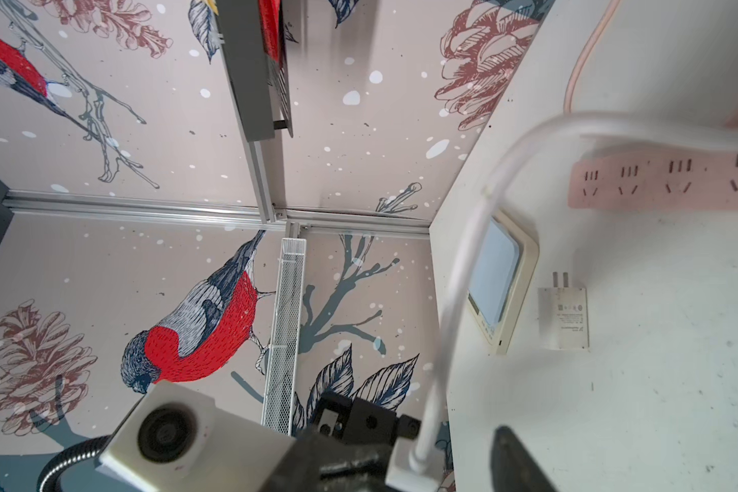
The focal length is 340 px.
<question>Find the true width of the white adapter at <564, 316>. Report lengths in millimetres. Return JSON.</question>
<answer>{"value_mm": 49}</answer>
